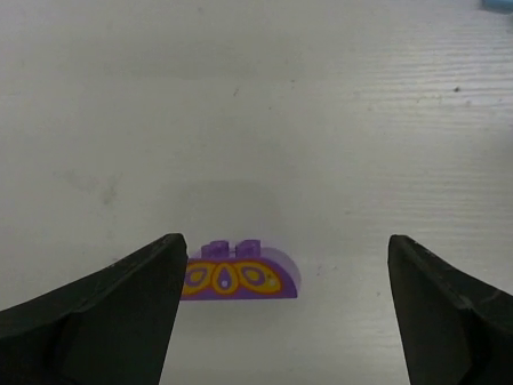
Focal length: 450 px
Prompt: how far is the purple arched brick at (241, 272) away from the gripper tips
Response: 5.5 centimeters

